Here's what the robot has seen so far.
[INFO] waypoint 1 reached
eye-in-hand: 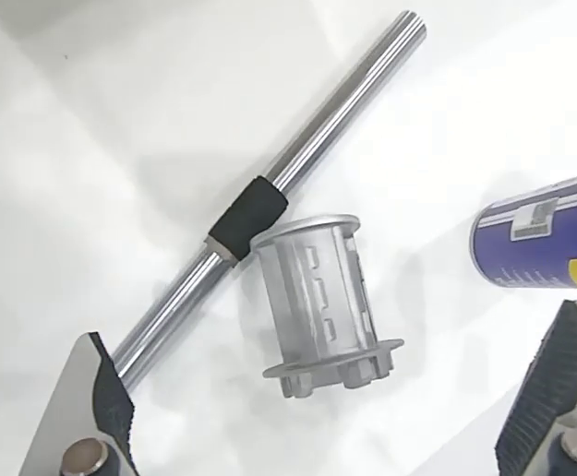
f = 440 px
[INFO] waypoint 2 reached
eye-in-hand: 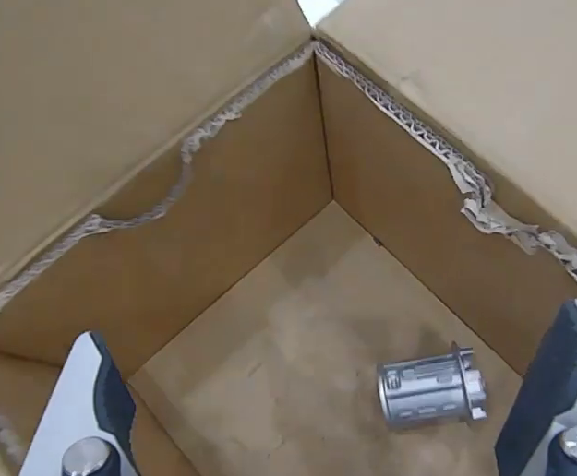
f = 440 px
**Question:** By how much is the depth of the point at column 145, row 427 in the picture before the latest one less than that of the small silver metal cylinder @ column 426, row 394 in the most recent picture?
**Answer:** 0.066 meters.

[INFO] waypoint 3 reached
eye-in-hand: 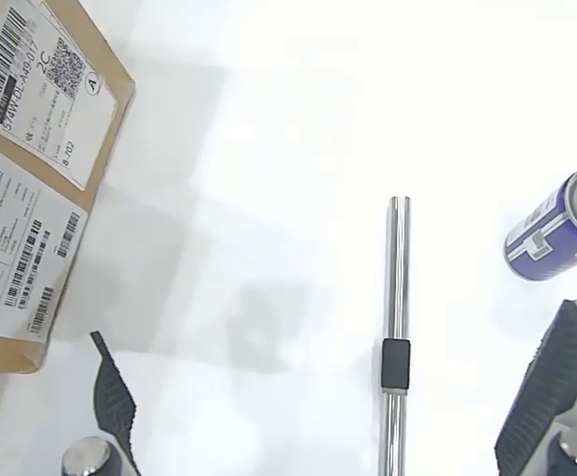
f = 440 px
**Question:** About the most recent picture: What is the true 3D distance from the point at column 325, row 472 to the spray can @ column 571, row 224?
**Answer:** 0.217 meters.

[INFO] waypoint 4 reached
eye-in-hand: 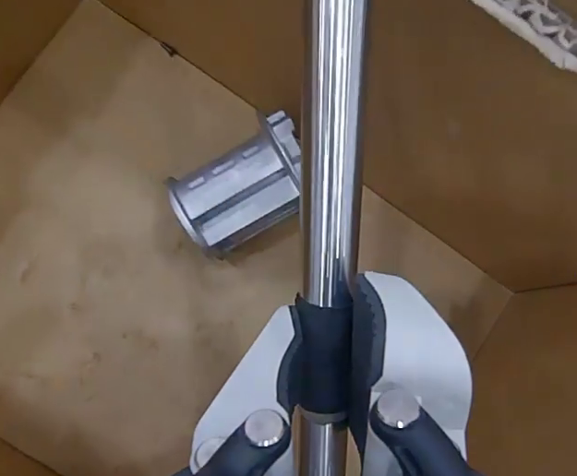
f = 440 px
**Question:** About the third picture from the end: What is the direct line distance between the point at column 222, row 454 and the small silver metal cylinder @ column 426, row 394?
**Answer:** 0.148 meters.

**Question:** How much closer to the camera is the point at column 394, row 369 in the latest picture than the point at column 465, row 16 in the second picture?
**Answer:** 0.133 meters.

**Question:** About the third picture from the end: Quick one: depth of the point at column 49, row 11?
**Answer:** 0.188 meters.

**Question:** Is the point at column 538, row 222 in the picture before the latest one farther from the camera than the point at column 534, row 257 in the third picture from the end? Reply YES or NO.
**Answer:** YES.

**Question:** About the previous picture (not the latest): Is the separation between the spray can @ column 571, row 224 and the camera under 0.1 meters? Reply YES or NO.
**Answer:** NO.

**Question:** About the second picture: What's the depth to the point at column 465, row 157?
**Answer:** 0.197 meters.

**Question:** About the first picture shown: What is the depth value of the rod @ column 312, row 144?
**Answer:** 0.215 meters.

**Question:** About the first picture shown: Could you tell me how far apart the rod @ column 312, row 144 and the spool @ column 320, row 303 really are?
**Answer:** 0.076 meters.

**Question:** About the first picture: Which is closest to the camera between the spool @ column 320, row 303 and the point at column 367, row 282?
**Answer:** The spool @ column 320, row 303.

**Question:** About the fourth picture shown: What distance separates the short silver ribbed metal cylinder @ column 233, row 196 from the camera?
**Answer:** 0.212 meters.

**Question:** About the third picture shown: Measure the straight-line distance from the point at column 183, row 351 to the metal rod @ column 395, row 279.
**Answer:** 0.157 meters.

